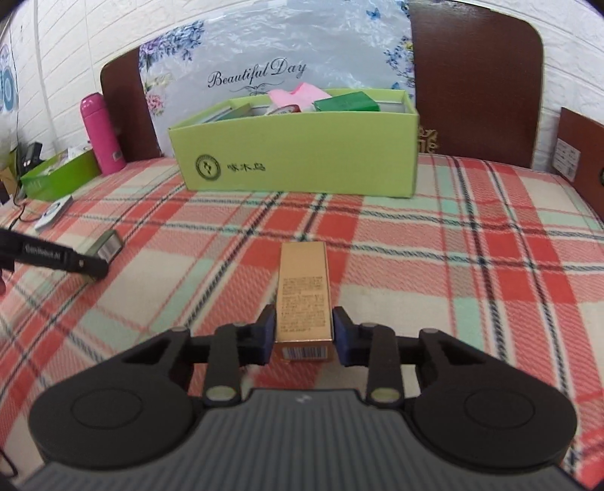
**Can you tell how far the spot at x=334, y=271 is from the camera in centimetres?**
20.8cm.

**What's the z-distance of the spot at x=433, y=122 from the camera in centimetres?**
35.2cm.

**What is the distance between the camera and the spot at x=512, y=118 in centimetres?**
30.0cm.

**Give me the range from the camera to the spot at x=130, y=227. In centimetres, please.**
29.5cm.

**Between the spot at x=209, y=238 and the spot at x=432, y=25, how far is it in centimetres?**
39.6cm.

